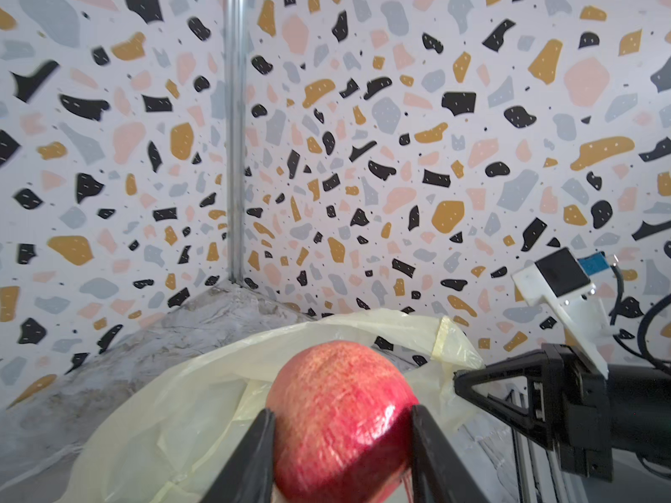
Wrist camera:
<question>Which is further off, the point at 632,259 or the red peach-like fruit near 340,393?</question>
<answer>the point at 632,259</answer>
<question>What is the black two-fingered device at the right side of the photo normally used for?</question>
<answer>It is normally used for grasping and holding objects.</answer>
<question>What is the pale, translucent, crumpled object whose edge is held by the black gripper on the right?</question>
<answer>It appears to be a thin plastic bag.</answer>
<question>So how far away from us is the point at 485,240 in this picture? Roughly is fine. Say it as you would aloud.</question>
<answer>fifty-four centimetres</answer>
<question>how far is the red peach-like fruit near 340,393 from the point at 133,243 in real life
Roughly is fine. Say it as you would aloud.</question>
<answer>fifty-eight centimetres</answer>
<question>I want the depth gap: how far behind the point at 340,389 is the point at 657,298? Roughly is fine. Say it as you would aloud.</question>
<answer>thirty-seven centimetres</answer>
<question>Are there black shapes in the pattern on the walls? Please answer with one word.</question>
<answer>Yes</answer>
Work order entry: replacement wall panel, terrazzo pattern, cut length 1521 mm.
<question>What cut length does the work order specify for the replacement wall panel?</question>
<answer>The work order specifies a cut length of 1521 mm.</answer>
